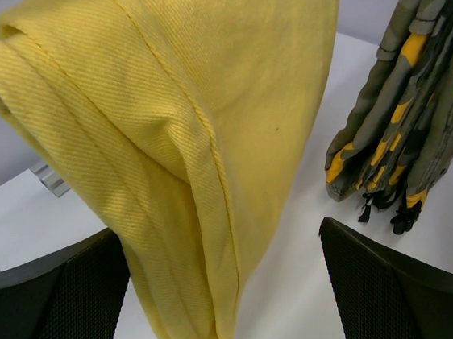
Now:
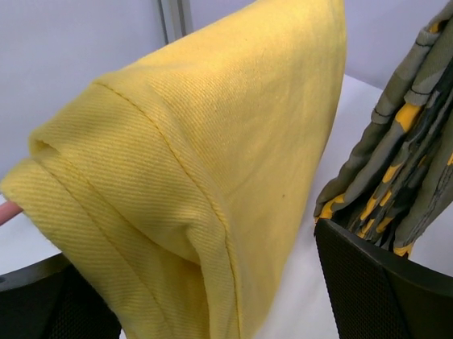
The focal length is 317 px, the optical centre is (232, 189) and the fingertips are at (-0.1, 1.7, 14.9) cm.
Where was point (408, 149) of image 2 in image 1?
[415, 85]
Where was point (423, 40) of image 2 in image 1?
out of view
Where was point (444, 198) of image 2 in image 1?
out of view
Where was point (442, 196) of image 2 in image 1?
out of view
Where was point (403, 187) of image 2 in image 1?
[413, 129]
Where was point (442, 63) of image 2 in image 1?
out of view
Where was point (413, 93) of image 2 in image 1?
[418, 20]
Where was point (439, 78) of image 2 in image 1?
[444, 1]
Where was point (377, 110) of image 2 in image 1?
[382, 46]
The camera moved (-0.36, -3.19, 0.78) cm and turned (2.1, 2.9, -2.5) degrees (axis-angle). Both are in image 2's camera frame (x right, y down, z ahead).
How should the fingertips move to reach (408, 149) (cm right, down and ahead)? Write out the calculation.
Match in image 1: (415, 85)
Lens distortion: small
With the camera's turn undone = (415, 85) rotated by (-2.1, -2.9, 2.5) degrees = (396, 108)
Shift in y = 108 - 149 = -41 px
Pixels from centre = 108 - 189 = -81 px
Depth = (focal length × move down - pixels from centre × move ahead) / shift = (317 × (-3.19) - (-81) × 0.78) / (-41) = (-1011.23 - (-63.18)) / (-41) = -948.05 / (-41) = 23.1 cm
Right of the camera ≈ 13.0 cm
Down from the camera ≈ -2.9 cm
Offset = (right, down, depth) - fingertips = (13.0, -2.9, 23.1) - (-0.1, 1.7, 14.9) = (13.1, -4.6, 8.2) cm
Between the fingers? no
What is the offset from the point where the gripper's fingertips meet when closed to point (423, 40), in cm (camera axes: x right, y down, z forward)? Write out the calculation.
Match in image 1: out of view, so can't triangulate
Estimated depth ≈ 17.8 cm
Right of the camera ≈ 10.9 cm
Down from the camera ≈ -8.5 cm
Offset = (right, down, depth) - fingertips = (10.9, -8.5, 17.8) - (-0.1, 1.7, 14.9) = (11.0, -10.2, 2.9) cm
Between the fingers? no
